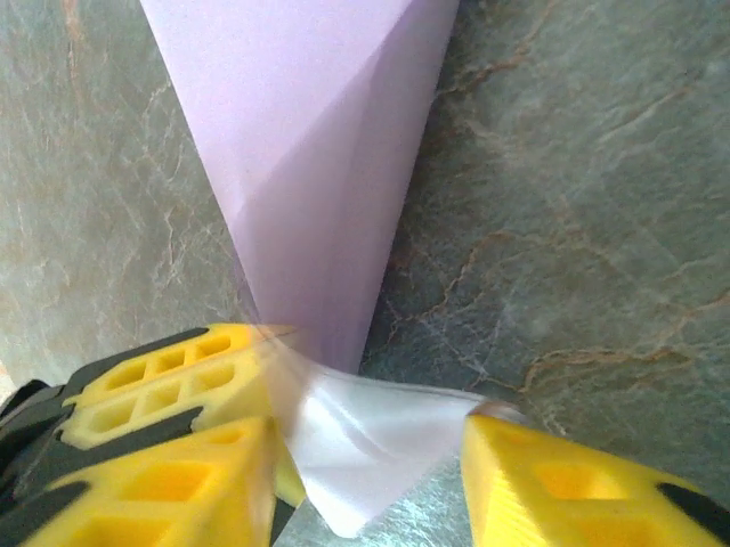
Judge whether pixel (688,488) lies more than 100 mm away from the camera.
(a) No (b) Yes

(a) No

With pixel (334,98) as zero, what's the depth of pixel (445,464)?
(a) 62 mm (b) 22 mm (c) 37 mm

(b) 22 mm

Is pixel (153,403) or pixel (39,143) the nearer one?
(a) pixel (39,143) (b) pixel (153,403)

(b) pixel (153,403)

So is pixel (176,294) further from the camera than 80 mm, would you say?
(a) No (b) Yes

(b) Yes

